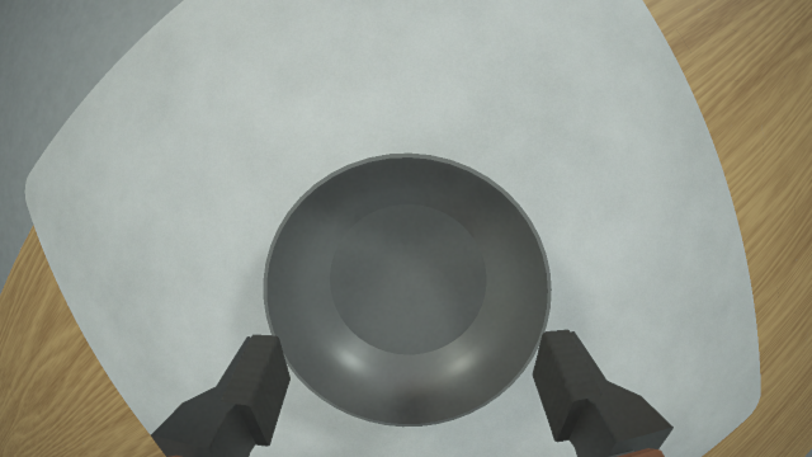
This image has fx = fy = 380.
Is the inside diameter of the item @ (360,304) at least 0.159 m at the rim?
No.
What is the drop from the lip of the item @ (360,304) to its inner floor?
0.029 m.
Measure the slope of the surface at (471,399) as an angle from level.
83°.
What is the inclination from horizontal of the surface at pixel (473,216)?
38°.
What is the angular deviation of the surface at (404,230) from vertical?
90°.
